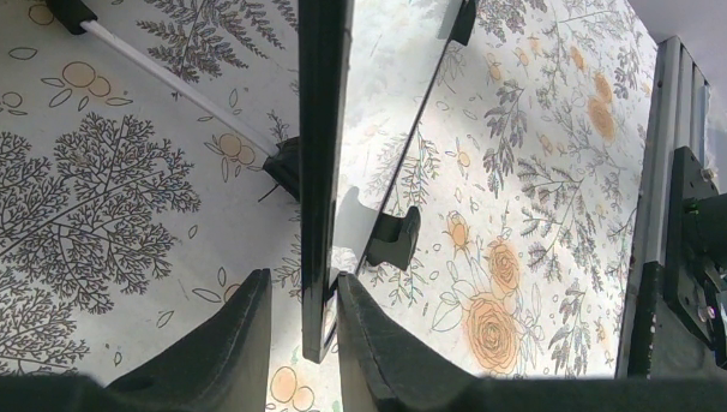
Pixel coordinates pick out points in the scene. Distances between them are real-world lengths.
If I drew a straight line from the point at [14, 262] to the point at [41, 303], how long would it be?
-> 0.014 meters
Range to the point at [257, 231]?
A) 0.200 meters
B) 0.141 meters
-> A) 0.200 meters
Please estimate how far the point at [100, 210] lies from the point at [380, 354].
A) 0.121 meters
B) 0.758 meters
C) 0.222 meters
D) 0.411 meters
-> A) 0.121 meters
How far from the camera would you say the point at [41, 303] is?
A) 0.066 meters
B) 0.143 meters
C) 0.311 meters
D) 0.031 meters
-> B) 0.143 meters
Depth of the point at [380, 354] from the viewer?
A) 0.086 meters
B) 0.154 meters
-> A) 0.086 meters
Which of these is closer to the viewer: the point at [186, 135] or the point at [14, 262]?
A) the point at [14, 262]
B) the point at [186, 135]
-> A) the point at [14, 262]
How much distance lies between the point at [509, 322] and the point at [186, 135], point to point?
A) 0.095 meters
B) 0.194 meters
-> B) 0.194 meters
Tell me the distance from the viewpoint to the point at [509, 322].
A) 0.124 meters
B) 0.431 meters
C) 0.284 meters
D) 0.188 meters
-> C) 0.284 meters
